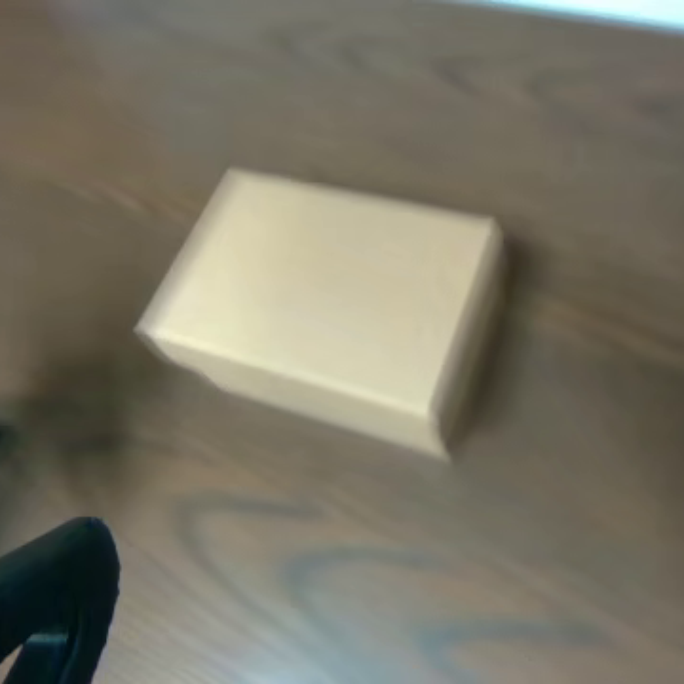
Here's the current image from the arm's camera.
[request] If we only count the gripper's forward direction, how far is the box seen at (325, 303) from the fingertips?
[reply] 284 mm.
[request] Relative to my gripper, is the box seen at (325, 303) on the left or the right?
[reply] Left.
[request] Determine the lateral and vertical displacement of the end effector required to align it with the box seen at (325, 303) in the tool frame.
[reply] Left by 52 mm, down by 67 mm.
